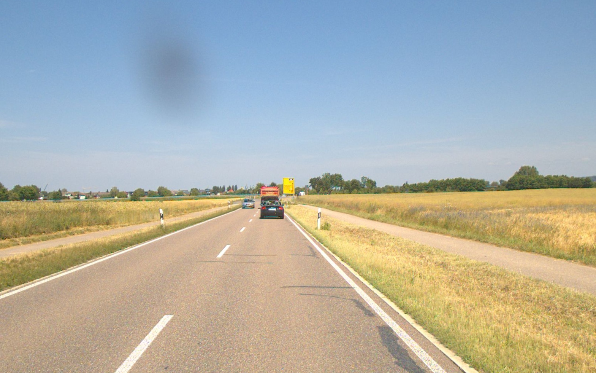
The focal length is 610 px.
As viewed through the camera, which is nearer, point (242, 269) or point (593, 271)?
point (242, 269)

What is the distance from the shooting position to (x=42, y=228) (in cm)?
2976

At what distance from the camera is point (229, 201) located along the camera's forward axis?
7820 centimetres

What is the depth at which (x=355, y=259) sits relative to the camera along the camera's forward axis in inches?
584

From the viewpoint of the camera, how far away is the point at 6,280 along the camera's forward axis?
10.8m

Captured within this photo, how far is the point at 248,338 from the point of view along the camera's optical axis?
6.72m

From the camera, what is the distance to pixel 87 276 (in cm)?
1181

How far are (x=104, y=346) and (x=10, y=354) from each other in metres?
0.89

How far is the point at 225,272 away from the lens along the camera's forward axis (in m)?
12.6

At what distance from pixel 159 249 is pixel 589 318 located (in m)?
12.6

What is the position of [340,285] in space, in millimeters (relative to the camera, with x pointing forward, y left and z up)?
(10872, -746, -1671)

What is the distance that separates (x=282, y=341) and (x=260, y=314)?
1.51 metres

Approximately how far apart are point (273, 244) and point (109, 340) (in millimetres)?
13520

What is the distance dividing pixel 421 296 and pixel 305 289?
2114 mm

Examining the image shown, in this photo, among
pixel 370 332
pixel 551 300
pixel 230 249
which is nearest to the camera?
pixel 370 332

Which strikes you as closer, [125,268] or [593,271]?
[125,268]

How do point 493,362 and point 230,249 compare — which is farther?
point 230,249

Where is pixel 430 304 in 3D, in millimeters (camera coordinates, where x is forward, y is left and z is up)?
(8620, -1852, -1570)

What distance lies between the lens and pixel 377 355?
19.8ft

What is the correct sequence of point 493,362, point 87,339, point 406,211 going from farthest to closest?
point 406,211 → point 87,339 → point 493,362

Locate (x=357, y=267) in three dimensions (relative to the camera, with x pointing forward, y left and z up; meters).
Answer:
(13.47, -1.30, -1.70)

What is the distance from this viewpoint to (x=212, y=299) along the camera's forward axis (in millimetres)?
9167

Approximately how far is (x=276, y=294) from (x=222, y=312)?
1766mm
